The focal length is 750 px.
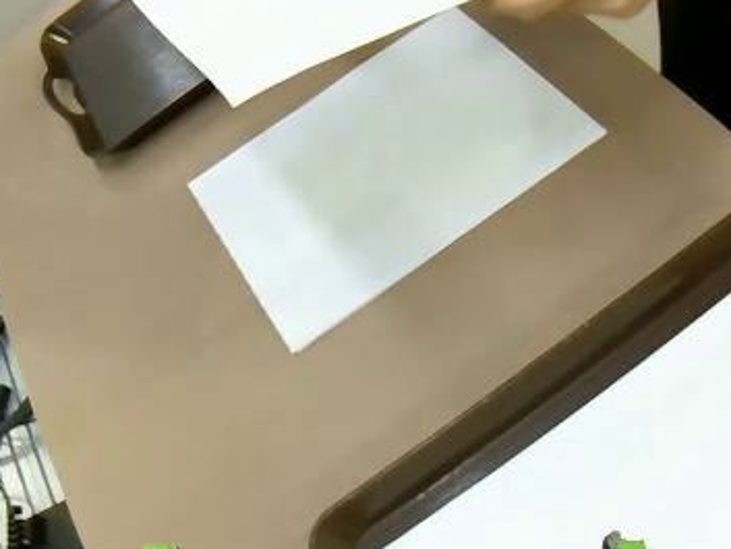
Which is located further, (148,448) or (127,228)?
(127,228)

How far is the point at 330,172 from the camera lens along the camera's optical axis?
62.4 centimetres

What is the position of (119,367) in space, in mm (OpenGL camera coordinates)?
(-206, -75, -600)

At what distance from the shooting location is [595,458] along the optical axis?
0.448 meters

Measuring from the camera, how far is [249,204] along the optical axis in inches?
25.02

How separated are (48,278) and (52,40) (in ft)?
1.078

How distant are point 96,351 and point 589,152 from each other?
1.436ft

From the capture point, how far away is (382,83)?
654 millimetres

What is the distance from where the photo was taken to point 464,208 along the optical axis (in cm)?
56.9

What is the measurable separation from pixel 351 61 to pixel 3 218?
15.72 inches

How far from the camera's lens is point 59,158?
74.9cm

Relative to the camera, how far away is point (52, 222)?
2.319 feet

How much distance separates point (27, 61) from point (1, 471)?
501 mm

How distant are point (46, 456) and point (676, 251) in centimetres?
65.4

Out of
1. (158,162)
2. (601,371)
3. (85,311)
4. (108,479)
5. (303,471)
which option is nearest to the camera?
(601,371)

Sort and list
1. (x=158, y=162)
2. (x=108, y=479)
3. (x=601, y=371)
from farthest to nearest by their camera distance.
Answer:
(x=158, y=162), (x=108, y=479), (x=601, y=371)

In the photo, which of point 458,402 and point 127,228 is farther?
point 127,228

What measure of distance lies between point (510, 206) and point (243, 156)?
247 millimetres

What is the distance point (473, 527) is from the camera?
1.480ft

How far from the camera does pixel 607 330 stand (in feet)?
1.556

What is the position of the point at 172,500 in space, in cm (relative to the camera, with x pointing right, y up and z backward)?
(-14.5, -16.6, -53.0)

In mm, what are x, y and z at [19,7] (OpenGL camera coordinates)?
(-1352, 1063, -2607)

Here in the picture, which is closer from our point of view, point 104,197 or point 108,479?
point 108,479
